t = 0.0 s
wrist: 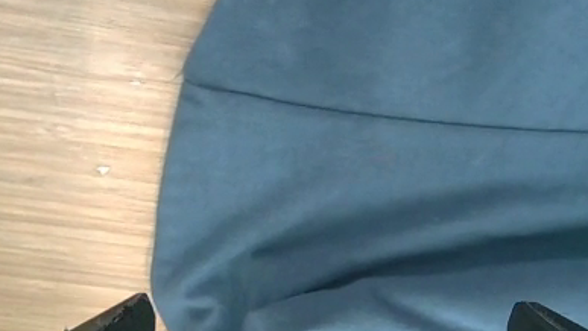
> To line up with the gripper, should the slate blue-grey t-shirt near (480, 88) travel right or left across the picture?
Left
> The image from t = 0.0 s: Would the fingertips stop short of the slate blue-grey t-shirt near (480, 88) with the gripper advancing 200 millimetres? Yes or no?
No
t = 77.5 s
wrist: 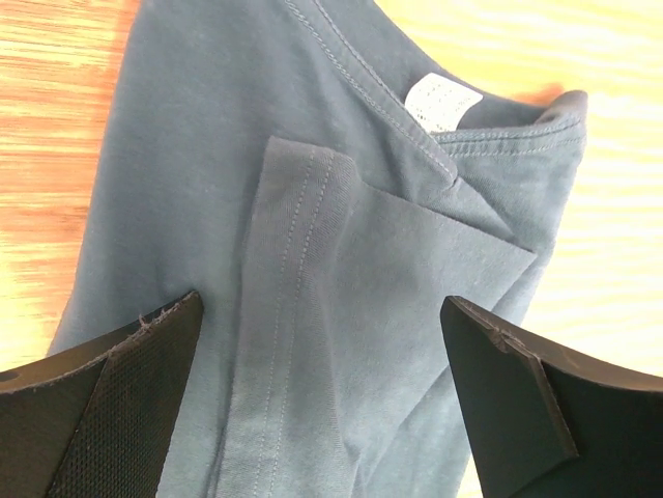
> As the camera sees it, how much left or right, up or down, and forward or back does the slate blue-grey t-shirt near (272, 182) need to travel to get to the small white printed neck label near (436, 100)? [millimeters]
Right: 62 millimetres, then up: 35 millimetres, then forward: 18 millimetres
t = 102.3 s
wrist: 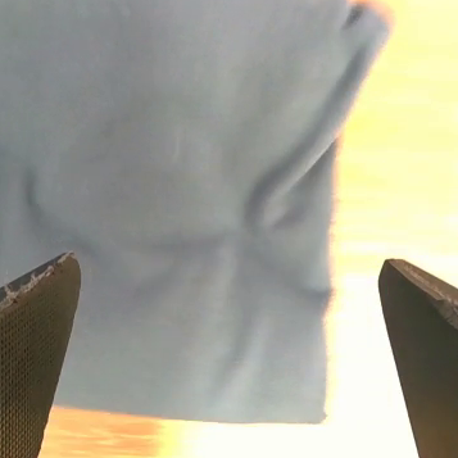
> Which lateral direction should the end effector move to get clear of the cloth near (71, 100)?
Right
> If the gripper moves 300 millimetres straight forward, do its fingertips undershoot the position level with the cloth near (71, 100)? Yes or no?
No
